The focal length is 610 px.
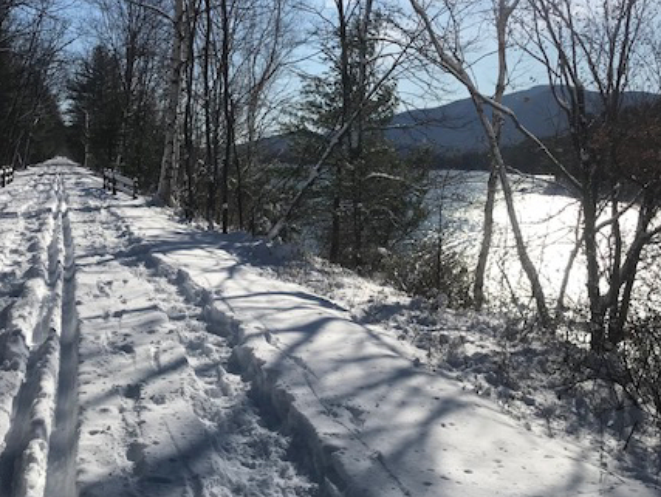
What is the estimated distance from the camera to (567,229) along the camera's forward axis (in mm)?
10273

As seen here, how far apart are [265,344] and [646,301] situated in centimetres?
484

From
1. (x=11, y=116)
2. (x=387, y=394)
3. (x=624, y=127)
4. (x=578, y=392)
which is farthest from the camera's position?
(x=11, y=116)

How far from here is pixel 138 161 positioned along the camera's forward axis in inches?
1485

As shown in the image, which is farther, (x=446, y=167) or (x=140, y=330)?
(x=446, y=167)

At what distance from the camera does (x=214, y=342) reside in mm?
5437

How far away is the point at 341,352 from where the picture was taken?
530 cm

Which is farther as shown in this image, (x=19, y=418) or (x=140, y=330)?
(x=140, y=330)

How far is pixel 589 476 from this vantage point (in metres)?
3.50

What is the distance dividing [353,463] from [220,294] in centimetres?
392

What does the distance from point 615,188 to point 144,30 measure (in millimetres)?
29393

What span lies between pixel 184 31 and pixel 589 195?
42.2ft

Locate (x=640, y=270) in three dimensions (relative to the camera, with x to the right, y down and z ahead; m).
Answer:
(4.67, 0.33, 9.03)

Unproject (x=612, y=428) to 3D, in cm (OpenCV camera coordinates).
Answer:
(220, 140, 474)

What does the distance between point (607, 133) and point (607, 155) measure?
16.3 inches

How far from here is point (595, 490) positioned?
3333 millimetres

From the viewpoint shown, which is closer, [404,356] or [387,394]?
[387,394]

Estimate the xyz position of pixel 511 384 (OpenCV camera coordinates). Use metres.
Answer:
(1.57, 1.18, 5.30)

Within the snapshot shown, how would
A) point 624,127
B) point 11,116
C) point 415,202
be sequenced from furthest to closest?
1. point 11,116
2. point 415,202
3. point 624,127

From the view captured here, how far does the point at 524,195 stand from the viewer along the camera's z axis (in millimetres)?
12313

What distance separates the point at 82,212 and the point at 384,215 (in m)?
8.74

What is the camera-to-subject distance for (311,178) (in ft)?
40.6

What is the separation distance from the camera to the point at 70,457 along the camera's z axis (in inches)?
134
